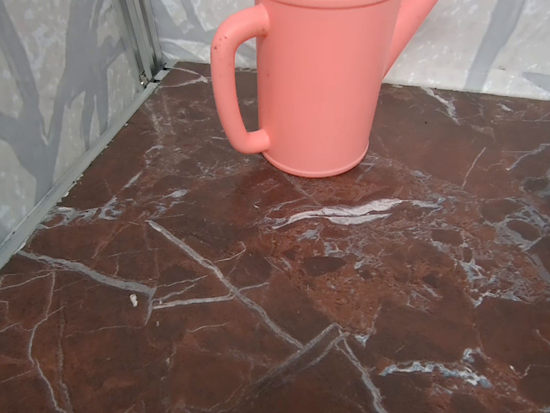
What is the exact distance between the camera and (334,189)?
272 millimetres

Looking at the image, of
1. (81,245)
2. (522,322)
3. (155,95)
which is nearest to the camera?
(522,322)

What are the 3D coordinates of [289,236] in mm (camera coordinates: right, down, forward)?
(9, 21, 240)

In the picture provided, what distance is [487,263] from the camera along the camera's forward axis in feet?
0.739

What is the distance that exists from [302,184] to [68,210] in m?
0.182

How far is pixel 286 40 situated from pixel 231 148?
109 millimetres

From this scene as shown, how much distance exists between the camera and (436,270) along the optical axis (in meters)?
0.221

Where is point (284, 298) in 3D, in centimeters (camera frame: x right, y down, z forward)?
(0.5, 5.3, 20.6)

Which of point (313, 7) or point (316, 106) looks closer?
point (313, 7)

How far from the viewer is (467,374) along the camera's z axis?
0.581 feet

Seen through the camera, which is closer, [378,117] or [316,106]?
[316,106]

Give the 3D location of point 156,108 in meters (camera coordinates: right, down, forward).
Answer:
(-0.120, -0.090, 0.350)

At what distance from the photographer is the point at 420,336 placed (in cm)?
19.1

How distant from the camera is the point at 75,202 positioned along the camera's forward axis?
262mm

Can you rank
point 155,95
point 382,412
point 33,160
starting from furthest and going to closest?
point 155,95 > point 33,160 > point 382,412

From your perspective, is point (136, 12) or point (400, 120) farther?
point (136, 12)

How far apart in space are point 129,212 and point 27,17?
0.646ft

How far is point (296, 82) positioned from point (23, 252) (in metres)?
0.216

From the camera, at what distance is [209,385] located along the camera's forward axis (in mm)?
171

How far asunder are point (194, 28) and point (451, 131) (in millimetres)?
311

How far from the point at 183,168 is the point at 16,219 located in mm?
171

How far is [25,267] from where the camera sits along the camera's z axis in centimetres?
22.0

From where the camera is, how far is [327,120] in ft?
0.824
